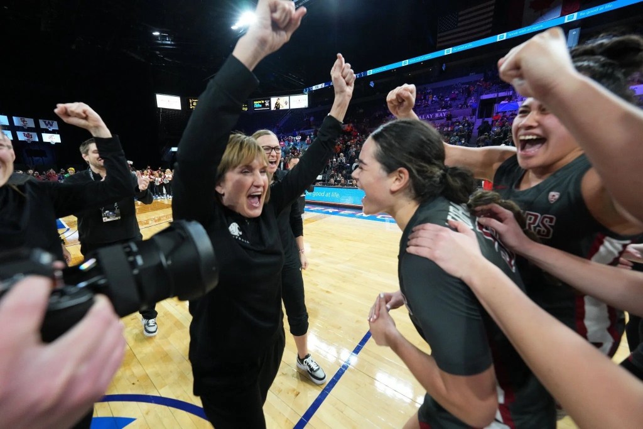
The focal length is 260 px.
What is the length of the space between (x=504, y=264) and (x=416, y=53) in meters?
13.7

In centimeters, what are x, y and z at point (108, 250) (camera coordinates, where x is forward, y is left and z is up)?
(52, 43, -7)

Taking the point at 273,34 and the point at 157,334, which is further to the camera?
the point at 157,334

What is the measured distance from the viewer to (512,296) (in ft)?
2.04

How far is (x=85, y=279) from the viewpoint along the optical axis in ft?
1.71

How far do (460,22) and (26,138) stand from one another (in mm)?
22603

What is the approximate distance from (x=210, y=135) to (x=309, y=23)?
1169 centimetres

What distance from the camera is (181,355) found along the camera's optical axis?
246 centimetres

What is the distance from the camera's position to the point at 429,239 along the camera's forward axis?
30.7 inches

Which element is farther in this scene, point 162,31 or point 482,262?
point 162,31

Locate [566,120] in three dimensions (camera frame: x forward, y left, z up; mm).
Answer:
(502, -473, 181)

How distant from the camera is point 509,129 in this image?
9.51 metres

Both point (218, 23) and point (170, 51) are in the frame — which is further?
point (170, 51)

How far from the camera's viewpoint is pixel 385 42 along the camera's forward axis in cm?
1173

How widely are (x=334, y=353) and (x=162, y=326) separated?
6.54ft

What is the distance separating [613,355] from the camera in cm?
113

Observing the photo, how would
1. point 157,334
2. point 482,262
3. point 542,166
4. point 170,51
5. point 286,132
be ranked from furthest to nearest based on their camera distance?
point 286,132
point 170,51
point 157,334
point 542,166
point 482,262

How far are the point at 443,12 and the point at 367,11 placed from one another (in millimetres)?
3223

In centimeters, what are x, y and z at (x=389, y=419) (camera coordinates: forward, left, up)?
(176, -46, -140)

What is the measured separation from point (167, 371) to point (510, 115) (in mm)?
14907

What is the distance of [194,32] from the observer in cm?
999

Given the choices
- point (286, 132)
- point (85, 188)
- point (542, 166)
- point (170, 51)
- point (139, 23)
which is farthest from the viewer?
point (286, 132)

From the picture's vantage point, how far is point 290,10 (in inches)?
35.3
